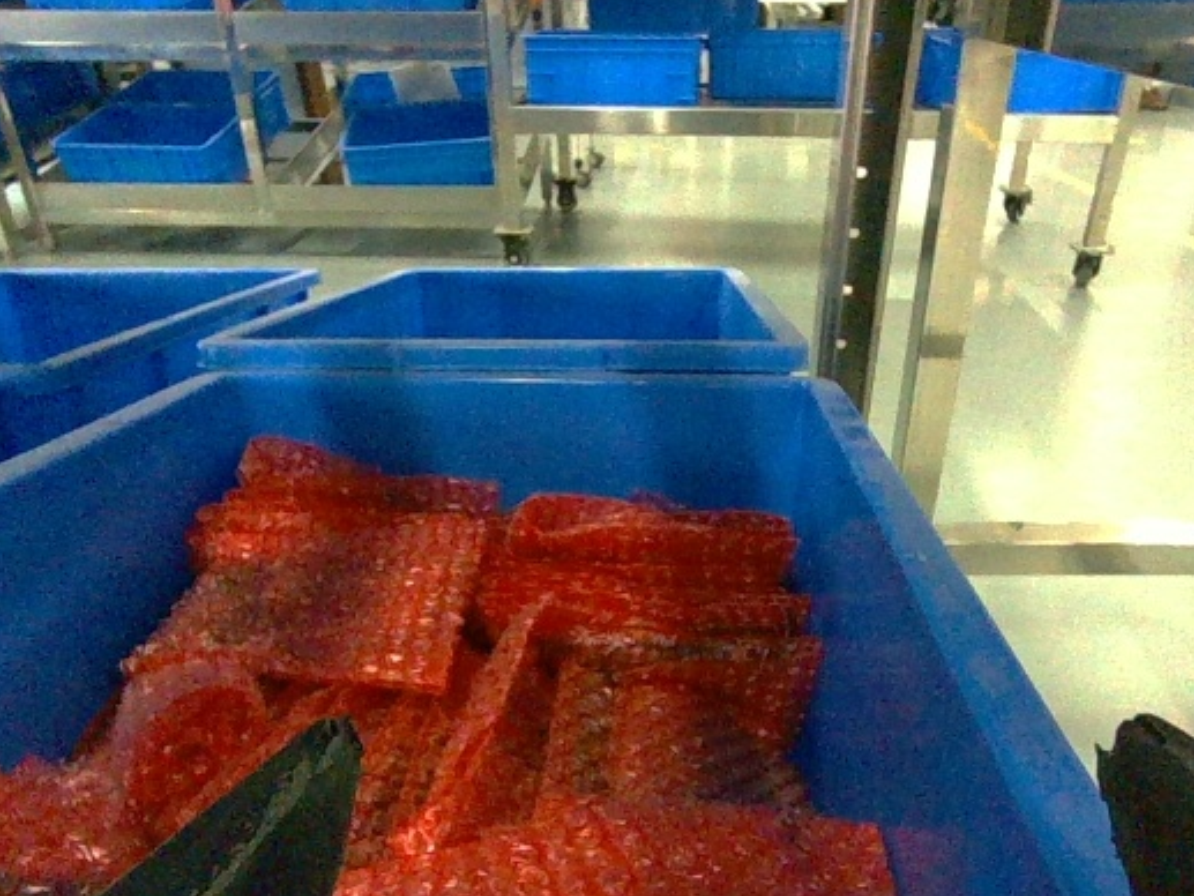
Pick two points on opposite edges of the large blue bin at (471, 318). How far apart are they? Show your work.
Real span ≈ 35.1 cm
Edges: (269, 317), (788, 321)
Span in the image = √((788 - 269)² + (321 - 317)²) = 519 px
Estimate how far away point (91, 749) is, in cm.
38.1
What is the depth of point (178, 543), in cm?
45.4
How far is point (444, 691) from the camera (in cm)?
36.0
